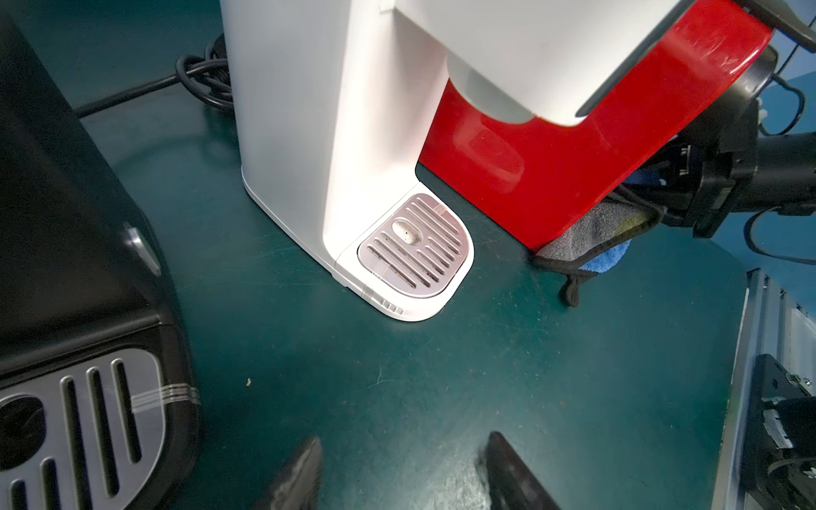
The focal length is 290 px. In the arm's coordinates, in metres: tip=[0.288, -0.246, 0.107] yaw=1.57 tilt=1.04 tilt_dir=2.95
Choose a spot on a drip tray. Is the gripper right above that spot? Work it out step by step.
Drip tray: at (415, 252)
Going straight down, the gripper lands at: (355, 432)
Gap right in the picture ~ 0.032 m
Gap up in the picture ~ 0.113 m
Picture right, in the arm's axes = (cos(yaw), sin(yaw)) = (cos(1.57), sin(1.57)) = (0.001, 1.000)
Picture up, in the arm's axes = (-sin(yaw), cos(yaw)) = (-1.000, 0.001)
Move = gap right * picture right + gap up * picture up = 0.032 * (0.001, 1.000) + 0.113 * (-1.000, 0.001) = (-0.113, 0.032) m
New position = tip + move = (0.288, -0.246) + (-0.113, 0.032) = (0.175, -0.214) m
Distance to move = sqrt((-0.113)**2 + 0.032**2) = 0.117 m
Lined up (within 0.02 m)? 0.117 >= 0.02, so no
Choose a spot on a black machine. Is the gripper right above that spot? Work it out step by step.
Black machine: at (100, 402)
Going straight down, the gripper lands at: (355, 432)
Gap right in the picture ~ -0.123 m
Gap up in the picture ~ 0.009 m
Picture right, in the arm's axes = (cos(yaw), sin(yaw)) = (cos(1.57), sin(1.57)) = (0.001, 1.000)
Picture up, in the arm's axes = (-sin(yaw), cos(yaw)) = (-1.000, 0.001)
Move = gap right * picture right + gap up * picture up = -0.123 * (0.001, 1.000) + 0.009 * (-1.000, 0.001) = (-0.009, -0.123) m
New position = tip + move = (0.288, -0.246) + (-0.009, -0.123) = (0.279, -0.369) m
Distance to move = sqrt((-0.009)**2 + (-0.123)**2) = 0.123 m
Lined up (within 0.02 m)? 0.123 >= 0.02, so no
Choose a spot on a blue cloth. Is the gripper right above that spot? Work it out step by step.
Blue cloth: at (610, 257)
Going straight down, the gripper lands at: (355, 432)
Gap right in the picture ~ 0.238 m
Gap up in the picture ~ 0.144 m
Picture right, in the arm's axes = (cos(yaw), sin(yaw)) = (cos(1.57), sin(1.57)) = (0.001, 1.000)
Picture up, in the arm's axes = (-sin(yaw), cos(yaw)) = (-1.000, 0.001)
Move = gap right * picture right + gap up * picture up = 0.238 * (0.001, 1.000) + 0.144 * (-1.000, 0.001) = (-0.144, 0.238) m
New position = tip + move = (0.288, -0.246) + (-0.144, 0.238) = (0.144, -0.008) m
Distance to move = sqrt((-0.144)**2 + 0.238**2) = 0.278 m
Lined up (within 0.02 m)? 0.278 >= 0.02, so no
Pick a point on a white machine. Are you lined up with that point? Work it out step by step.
White machine: at (338, 69)
Going straight down, the gripper lands at: (355, 432)
Gap right in the picture ~ -0.040 m
Gap up in the picture ~ 0.120 m
Picture right, in the arm's axes = (cos(yaw), sin(yaw)) = (cos(1.57), sin(1.57)) = (0.001, 1.000)
Picture up, in the arm's axes = (-sin(yaw), cos(yaw)) = (-1.000, 0.001)
Move = gap right * picture right + gap up * picture up = -0.040 * (0.001, 1.000) + 0.120 * (-1.000, 0.001) = (-0.120, -0.040) m
New position = tip + move = (0.288, -0.246) + (-0.120, -0.040) = (0.168, -0.286) m
Distance to move = sqrt((-0.120)**2 + (-0.040)**2) = 0.126 m
Lined up (within 0.02 m)? 0.126 >= 0.02, so no
